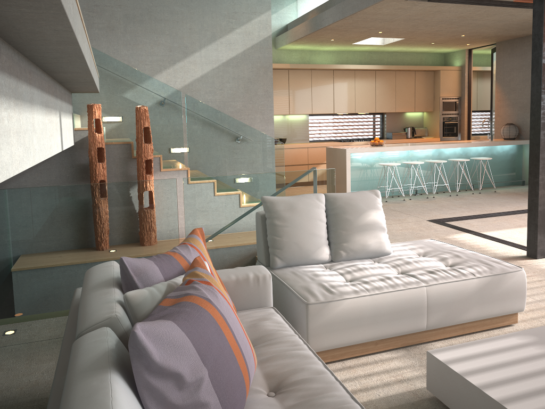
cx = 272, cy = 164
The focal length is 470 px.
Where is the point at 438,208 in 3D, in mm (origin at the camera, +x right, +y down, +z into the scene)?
(2562, 670, 7246)

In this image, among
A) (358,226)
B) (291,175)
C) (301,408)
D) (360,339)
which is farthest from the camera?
(291,175)

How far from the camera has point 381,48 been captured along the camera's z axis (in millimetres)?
10520

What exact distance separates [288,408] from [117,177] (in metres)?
4.32

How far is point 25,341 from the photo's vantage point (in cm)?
311

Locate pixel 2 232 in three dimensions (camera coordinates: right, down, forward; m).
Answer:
(-1.91, 0.48, 3.33)

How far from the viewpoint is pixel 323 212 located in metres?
3.39

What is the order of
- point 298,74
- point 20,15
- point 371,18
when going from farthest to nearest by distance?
1. point 298,74
2. point 371,18
3. point 20,15

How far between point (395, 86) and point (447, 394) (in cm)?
930

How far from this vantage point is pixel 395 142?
419 inches

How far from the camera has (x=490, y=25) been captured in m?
8.15

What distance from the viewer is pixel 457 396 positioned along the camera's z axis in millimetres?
2142

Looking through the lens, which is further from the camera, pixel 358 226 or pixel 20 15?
pixel 358 226

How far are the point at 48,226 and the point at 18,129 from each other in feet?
4.79

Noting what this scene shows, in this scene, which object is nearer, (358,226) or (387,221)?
(358,226)

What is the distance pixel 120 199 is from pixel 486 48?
10048 mm

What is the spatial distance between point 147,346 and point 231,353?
1.15 feet

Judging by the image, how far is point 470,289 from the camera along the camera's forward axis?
2.95 meters

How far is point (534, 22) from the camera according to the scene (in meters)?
4.46

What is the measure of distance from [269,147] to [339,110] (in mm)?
4624

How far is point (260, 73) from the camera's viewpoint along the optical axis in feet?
24.3

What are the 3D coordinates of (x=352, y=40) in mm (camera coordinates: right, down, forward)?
(1580, -2460, 9277)

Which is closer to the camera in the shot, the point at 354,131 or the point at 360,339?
the point at 360,339
